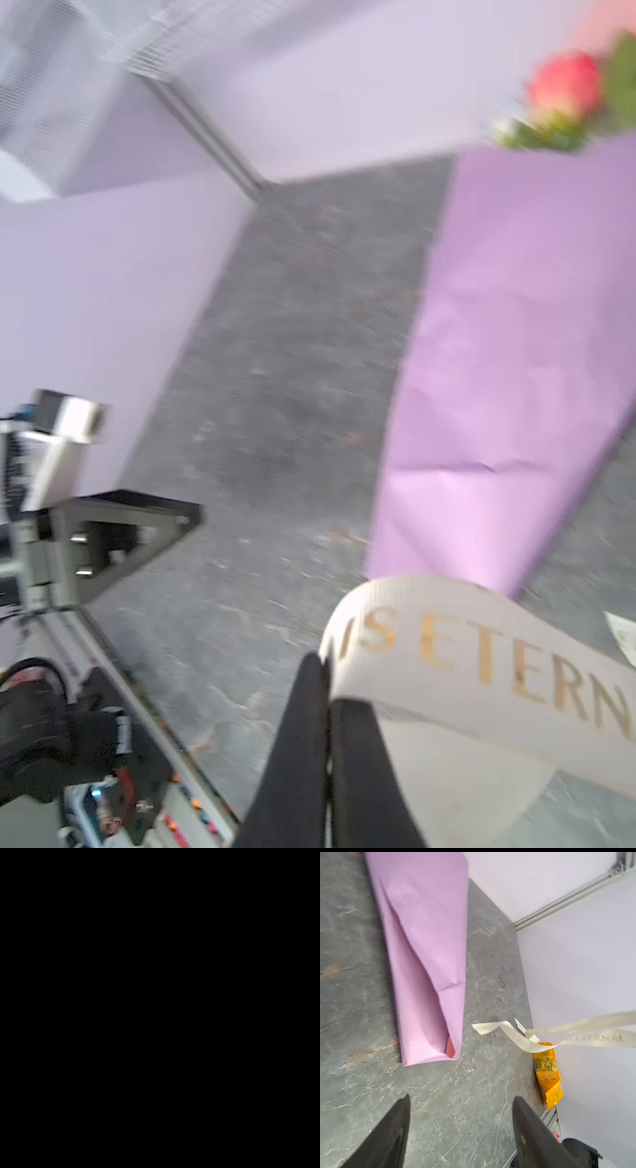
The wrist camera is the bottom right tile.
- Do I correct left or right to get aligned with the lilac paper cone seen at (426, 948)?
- left
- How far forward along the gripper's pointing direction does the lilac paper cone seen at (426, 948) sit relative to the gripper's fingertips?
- Close to 21.5 cm.
